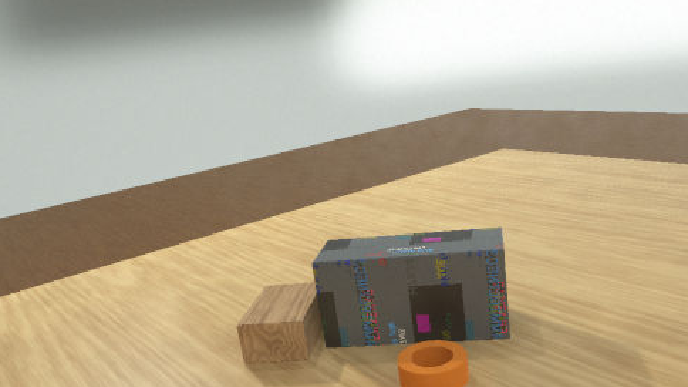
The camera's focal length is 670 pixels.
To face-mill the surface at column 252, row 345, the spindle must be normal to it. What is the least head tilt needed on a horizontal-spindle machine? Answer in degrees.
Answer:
~0 deg
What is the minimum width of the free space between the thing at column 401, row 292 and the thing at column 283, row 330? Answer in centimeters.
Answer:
~1.0 centimetres
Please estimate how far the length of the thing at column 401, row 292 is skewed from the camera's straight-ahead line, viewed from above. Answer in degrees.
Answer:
~77 deg
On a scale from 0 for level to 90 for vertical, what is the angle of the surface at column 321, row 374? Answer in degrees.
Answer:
~0 deg
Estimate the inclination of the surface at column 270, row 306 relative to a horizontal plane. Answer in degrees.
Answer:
~0 deg
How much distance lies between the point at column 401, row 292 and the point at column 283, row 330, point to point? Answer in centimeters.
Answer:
~10.1 centimetres
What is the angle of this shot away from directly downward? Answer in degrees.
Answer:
~77 deg
